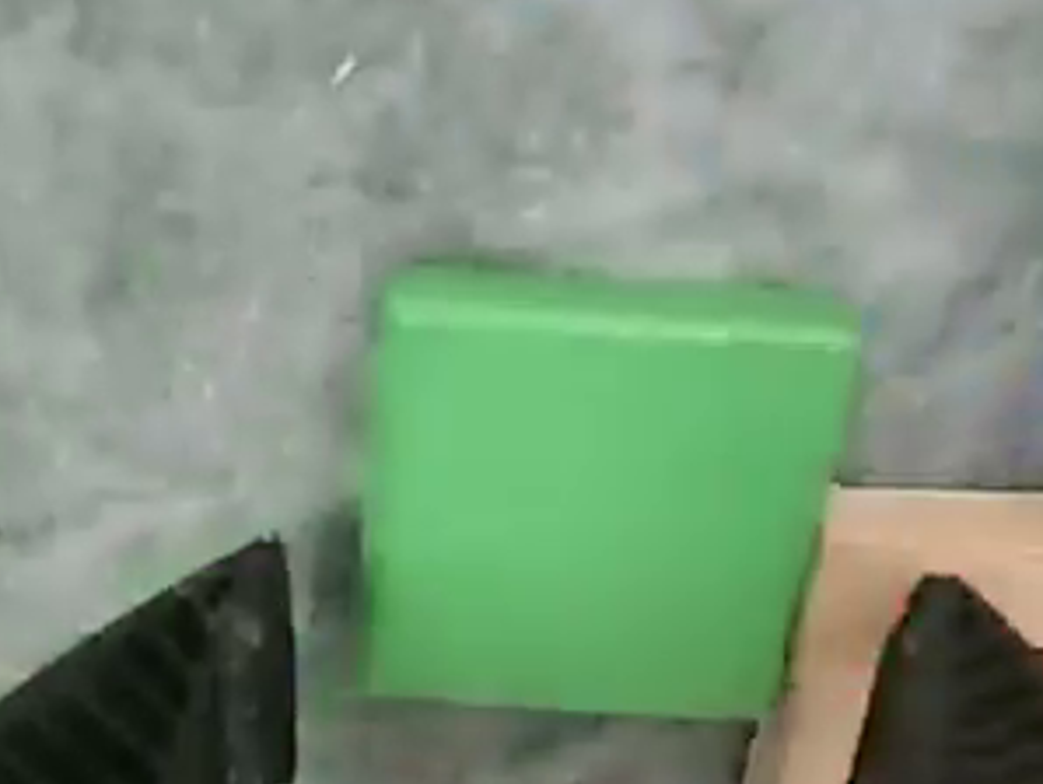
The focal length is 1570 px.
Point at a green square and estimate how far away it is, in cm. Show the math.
Pixel: (607, 453)
Edges: (369, 479), (819, 508)
Span in the image = √((819 - 369)² + (508 - 479)²) = 451 px
Real span ≈ 3.4 cm
Depth = focal length × real span / span in the image = 1570 × 3.4 / 451 = 11.8 cm
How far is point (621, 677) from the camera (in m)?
0.126
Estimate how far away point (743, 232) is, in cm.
12.1
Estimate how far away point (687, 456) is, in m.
0.118
